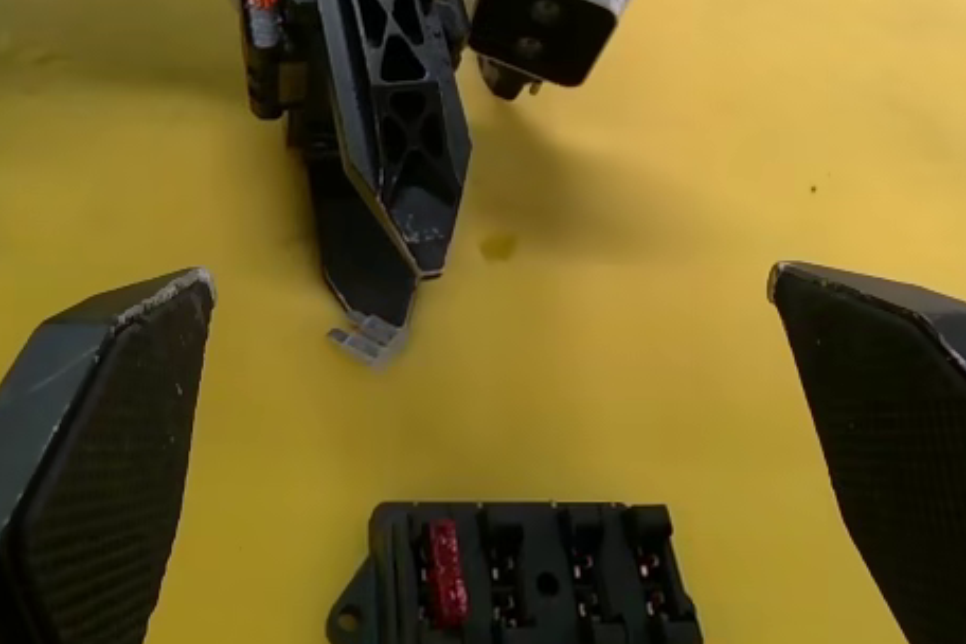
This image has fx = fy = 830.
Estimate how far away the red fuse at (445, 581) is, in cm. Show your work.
Actual span ≈ 2.0 cm
Edge pixels: (436, 519), (453, 630)
Span in the image = √((453 - 436)² + (630 - 519)²) = 112 px
Depth = focal length × actual span / span in the image = 830 × 2.0 / 112 = 14.8 cm
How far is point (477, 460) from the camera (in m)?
0.207
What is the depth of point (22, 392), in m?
0.067
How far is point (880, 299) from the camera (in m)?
0.083
